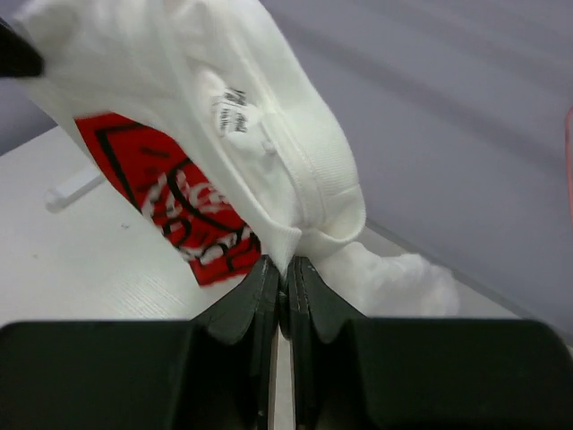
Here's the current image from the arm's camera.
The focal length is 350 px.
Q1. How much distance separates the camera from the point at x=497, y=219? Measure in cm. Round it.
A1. 60 centimeters

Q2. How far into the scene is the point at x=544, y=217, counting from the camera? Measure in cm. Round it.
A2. 55 centimeters

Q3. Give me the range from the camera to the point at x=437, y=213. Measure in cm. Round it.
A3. 66 centimeters

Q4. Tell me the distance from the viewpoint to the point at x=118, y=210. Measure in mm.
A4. 627 millimeters

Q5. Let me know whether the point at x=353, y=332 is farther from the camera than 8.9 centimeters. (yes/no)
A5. No

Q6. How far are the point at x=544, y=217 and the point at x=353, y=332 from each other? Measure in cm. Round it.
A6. 66 centimeters

